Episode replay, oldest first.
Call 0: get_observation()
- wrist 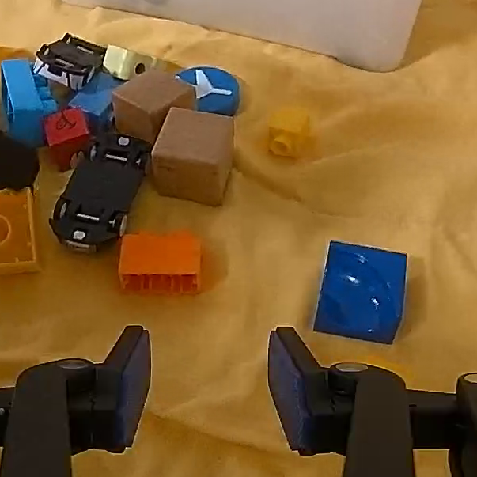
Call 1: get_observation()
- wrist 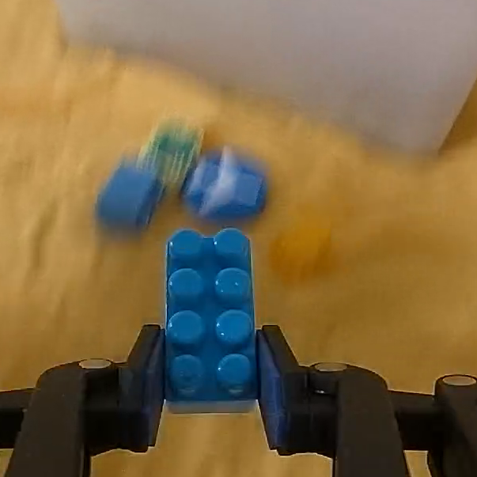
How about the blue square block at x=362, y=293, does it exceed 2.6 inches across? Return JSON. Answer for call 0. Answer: {"estimate": false}
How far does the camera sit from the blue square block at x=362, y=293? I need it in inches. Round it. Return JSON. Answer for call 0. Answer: {"estimate_in": 8}
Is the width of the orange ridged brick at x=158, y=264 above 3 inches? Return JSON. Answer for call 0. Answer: {"estimate": false}
